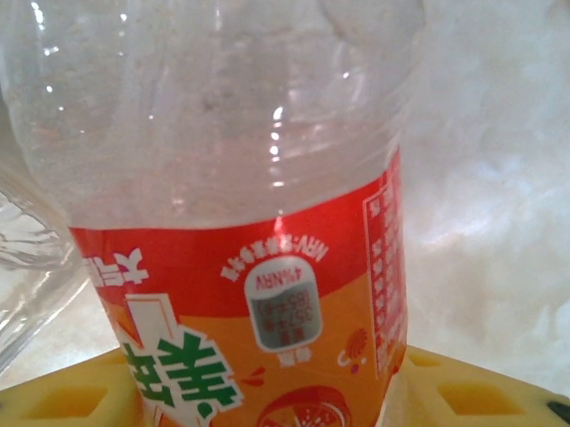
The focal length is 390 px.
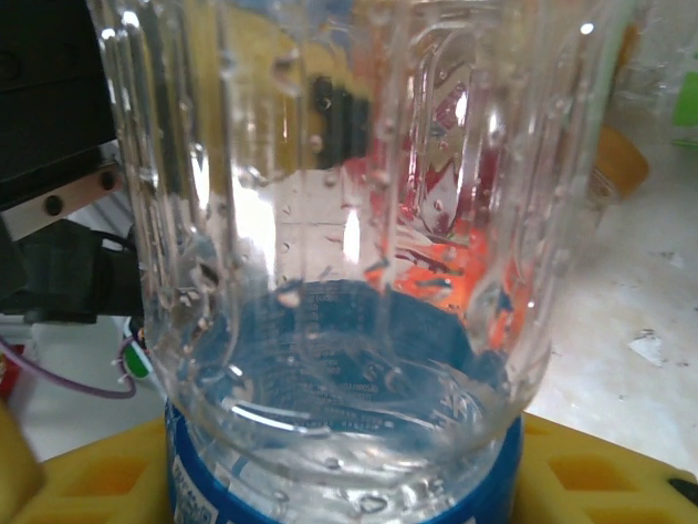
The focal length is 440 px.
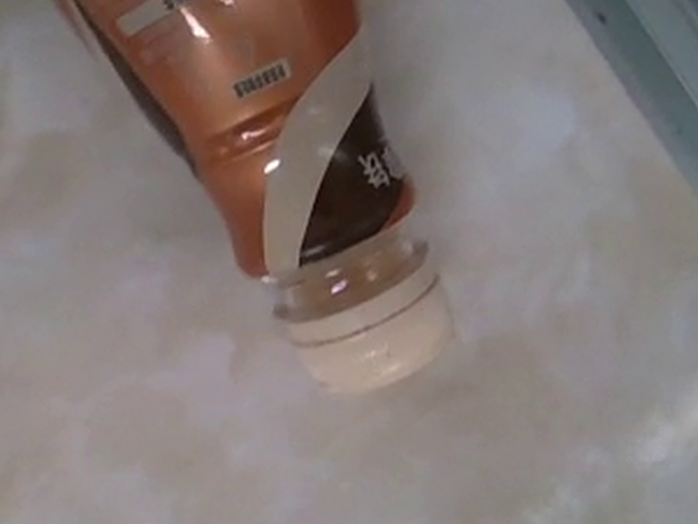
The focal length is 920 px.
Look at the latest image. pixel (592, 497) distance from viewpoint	21.4 cm
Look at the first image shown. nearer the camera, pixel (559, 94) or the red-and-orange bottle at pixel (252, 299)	the red-and-orange bottle at pixel (252, 299)
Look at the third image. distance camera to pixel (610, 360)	21.4 cm
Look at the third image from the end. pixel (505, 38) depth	13.9 cm
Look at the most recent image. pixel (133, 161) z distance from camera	19.5 cm
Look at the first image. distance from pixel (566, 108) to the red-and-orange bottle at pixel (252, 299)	15.2 cm
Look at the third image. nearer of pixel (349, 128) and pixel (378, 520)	pixel (349, 128)
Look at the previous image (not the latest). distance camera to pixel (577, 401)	21.9 cm
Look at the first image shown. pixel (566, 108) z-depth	14.8 cm
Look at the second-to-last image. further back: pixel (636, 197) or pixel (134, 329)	pixel (134, 329)
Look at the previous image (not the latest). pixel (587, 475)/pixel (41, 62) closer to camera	pixel (587, 475)
